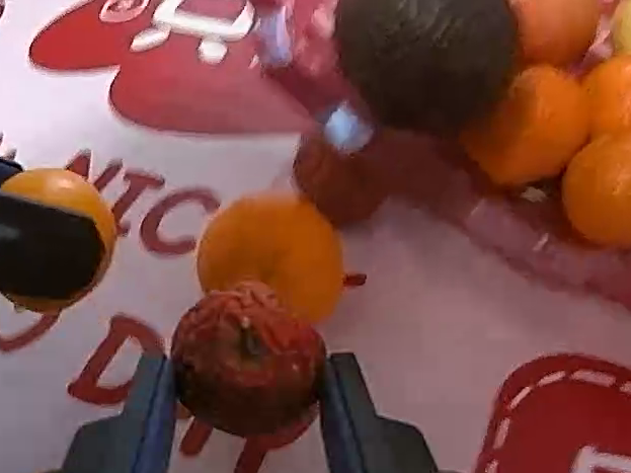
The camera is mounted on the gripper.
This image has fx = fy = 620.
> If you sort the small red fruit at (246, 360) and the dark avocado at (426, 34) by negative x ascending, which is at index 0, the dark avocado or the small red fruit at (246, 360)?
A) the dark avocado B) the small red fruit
A
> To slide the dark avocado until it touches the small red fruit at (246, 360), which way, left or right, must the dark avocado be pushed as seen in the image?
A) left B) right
A
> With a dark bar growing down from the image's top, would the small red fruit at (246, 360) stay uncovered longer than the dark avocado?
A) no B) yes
B
